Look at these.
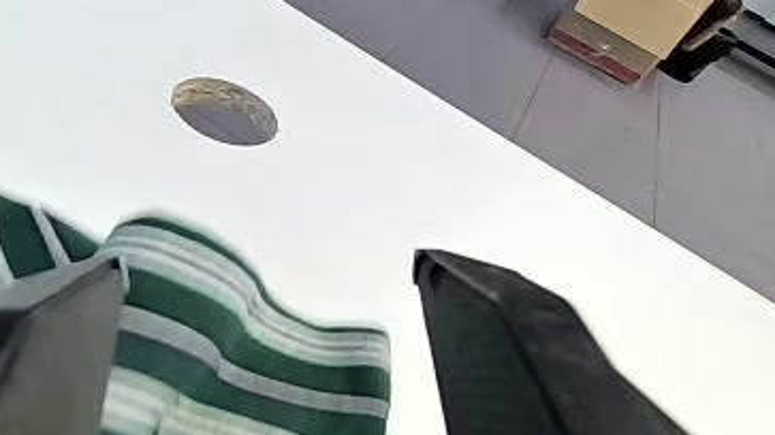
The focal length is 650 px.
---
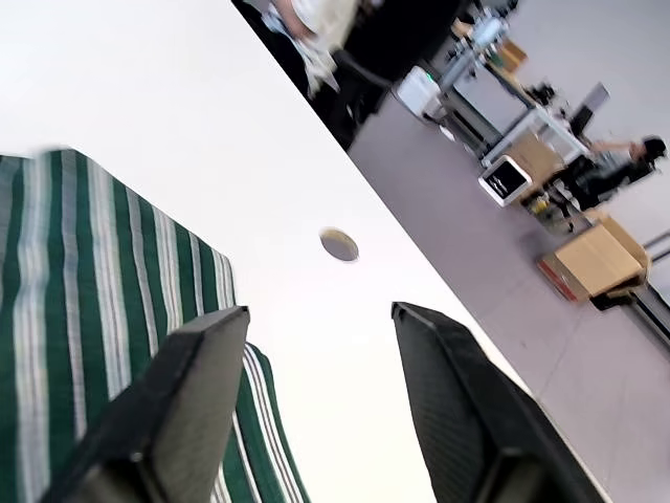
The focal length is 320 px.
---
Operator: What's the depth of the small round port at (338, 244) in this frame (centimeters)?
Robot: 35.6cm
